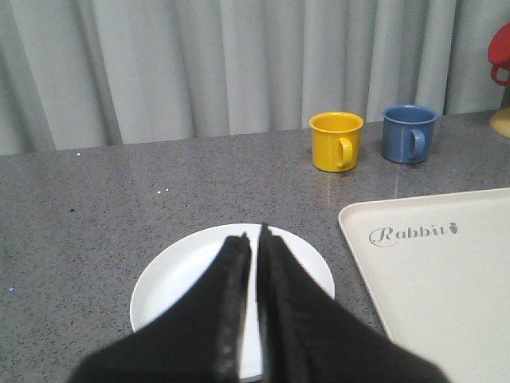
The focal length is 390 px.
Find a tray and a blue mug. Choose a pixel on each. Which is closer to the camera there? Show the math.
Tray: at (431, 254), depth ≈ 39.7 cm
Blue mug: at (408, 125), depth ≈ 54.4 cm
Compare the depths: 39.7 < 54.4
Answer: tray
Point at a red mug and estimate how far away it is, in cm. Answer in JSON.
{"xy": [498, 53], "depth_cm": 58.7}
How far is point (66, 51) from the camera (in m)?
0.64
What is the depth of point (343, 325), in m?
0.07
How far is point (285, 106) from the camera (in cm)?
72.1
